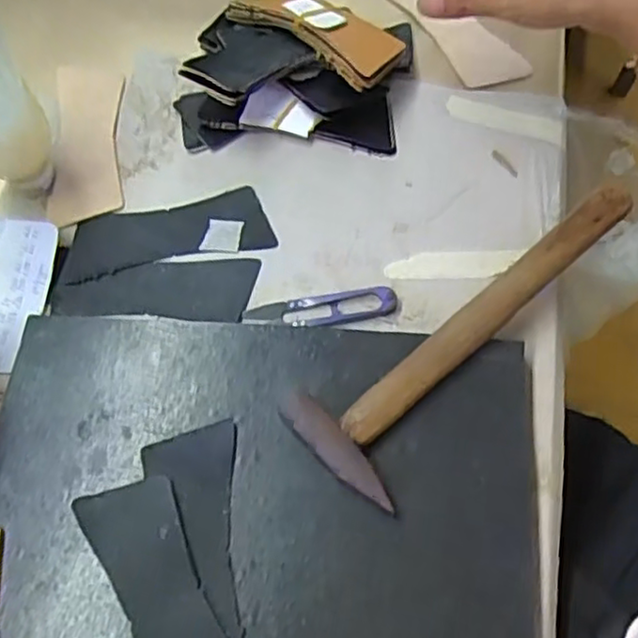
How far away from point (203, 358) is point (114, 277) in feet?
0.312

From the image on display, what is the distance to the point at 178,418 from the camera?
0.400 meters

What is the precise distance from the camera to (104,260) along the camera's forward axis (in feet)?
1.514

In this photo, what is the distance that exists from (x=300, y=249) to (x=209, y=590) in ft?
0.724

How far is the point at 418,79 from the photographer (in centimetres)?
51.4

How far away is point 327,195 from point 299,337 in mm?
118

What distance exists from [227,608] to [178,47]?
1.330 feet

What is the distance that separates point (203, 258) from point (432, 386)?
179 mm

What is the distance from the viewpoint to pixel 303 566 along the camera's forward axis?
36.8 centimetres

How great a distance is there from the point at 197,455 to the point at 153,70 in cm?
30.6

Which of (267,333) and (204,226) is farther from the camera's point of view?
(204,226)

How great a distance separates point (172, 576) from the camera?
0.362m

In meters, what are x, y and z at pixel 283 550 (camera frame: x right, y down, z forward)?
(-0.019, 0.124, 0.371)

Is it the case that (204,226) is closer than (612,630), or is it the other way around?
(612,630)

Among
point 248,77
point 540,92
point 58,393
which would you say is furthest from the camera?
point 540,92

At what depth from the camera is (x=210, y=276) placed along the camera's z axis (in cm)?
45.9

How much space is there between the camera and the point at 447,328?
1.309ft

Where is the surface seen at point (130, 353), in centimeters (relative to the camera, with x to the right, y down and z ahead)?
(-11.4, 2.1, 41.6)

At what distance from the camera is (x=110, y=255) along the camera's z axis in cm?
46.4

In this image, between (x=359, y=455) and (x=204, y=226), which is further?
(x=204, y=226)

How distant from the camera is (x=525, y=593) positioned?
0.366m

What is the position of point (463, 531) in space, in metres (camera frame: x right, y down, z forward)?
(0.078, 0.115, 0.374)

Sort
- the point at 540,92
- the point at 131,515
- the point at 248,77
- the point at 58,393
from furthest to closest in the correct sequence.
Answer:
the point at 540,92
the point at 248,77
the point at 58,393
the point at 131,515
